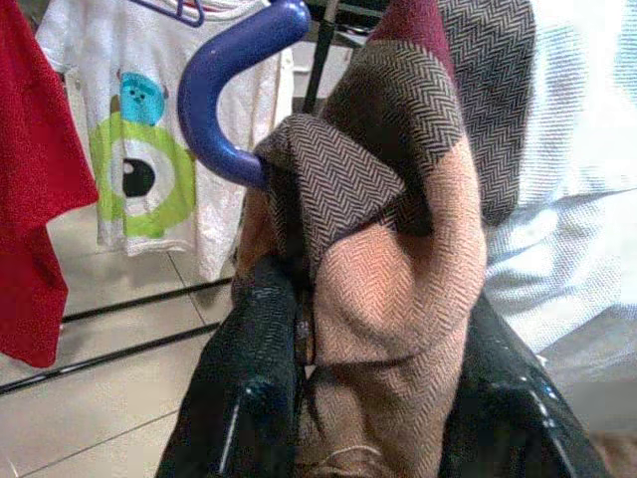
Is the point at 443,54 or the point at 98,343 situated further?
the point at 98,343

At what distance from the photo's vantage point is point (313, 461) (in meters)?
0.072

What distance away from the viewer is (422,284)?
61mm

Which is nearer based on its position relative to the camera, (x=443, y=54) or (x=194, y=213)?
(x=443, y=54)

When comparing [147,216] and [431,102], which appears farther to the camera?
[147,216]

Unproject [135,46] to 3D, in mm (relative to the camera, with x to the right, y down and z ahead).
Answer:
(-277, -289, 597)

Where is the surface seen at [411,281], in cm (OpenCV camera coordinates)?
(1.4, 0.6, 6.2)

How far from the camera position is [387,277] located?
64 millimetres

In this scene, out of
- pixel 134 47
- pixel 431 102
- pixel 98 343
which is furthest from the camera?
pixel 98 343

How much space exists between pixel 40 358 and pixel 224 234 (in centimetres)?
41.4

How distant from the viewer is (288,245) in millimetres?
77

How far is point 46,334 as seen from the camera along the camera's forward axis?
712 millimetres

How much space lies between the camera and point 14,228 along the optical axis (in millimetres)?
514

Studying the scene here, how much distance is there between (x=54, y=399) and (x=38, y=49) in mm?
675

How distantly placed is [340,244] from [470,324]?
24mm

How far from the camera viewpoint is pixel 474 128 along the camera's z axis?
8.1 centimetres

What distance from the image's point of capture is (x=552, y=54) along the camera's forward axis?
0.079m

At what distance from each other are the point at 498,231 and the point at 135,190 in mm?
747

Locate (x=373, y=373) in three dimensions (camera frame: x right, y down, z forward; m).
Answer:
(0.008, 0.021, 0.065)

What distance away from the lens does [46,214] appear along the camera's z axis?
0.502 m

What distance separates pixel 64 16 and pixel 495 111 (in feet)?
2.308

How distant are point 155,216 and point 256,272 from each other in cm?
75.2

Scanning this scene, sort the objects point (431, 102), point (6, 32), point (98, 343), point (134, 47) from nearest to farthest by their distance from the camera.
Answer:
1. point (431, 102)
2. point (6, 32)
3. point (134, 47)
4. point (98, 343)
